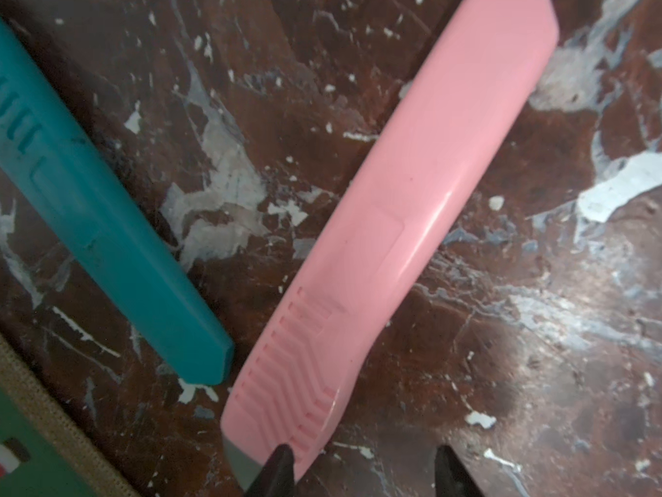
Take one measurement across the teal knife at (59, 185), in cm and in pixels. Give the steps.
Real size ≈ 2.7 cm
Endpoints: (34, 207), (98, 152)
Size in pixels = √((98 - 34)² + (207 - 152)²) = 84 px
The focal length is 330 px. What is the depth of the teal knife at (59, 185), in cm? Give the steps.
Depth = focal length × real size / size in pixels = 330 × 2.7 / 84 = 10.6 cm
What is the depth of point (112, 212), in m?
0.101
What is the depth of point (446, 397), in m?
0.105
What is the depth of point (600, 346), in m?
0.092
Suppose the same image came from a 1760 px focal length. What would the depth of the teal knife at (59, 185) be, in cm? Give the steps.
Depth = focal length × real size / size in pixels = 1760 × 2.7 / 84 = 56.6 cm
